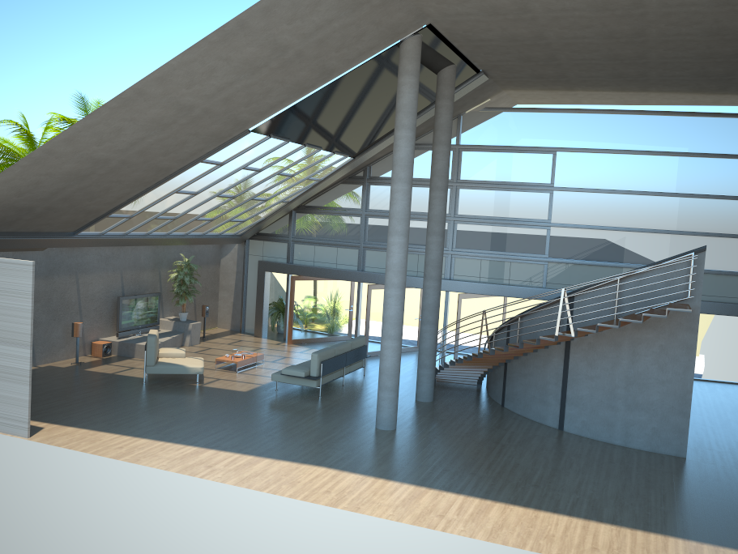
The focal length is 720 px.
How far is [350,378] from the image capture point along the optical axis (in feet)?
54.9

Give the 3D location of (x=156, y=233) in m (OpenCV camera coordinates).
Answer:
(-5.17, -1.06, 17.57)

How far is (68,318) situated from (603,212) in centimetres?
1301

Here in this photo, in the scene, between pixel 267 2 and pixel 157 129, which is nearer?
pixel 267 2

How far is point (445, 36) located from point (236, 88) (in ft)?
13.1

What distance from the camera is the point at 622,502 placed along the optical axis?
33.0 feet

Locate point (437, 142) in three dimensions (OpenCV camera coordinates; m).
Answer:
(1.40, -2.73, 14.56)

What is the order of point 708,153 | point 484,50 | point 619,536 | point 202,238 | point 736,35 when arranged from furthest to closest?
point 202,238 > point 708,153 > point 484,50 > point 736,35 > point 619,536

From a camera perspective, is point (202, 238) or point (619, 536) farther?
point (202, 238)

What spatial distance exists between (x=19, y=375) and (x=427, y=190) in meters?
11.0

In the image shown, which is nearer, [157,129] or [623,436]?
[157,129]

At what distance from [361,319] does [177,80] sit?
1677 centimetres

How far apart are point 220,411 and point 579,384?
6.64 m

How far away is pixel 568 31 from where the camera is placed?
12126 millimetres

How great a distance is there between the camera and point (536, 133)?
58.4 feet

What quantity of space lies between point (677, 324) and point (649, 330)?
47cm

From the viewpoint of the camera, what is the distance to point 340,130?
51.2ft

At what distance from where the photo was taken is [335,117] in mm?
14633

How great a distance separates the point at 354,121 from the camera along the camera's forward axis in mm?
15349

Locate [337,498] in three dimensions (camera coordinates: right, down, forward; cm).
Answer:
(-42, 295, 960)

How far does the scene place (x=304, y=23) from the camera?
10386 millimetres

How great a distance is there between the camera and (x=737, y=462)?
39.8ft

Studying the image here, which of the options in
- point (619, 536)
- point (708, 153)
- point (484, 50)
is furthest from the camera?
point (708, 153)
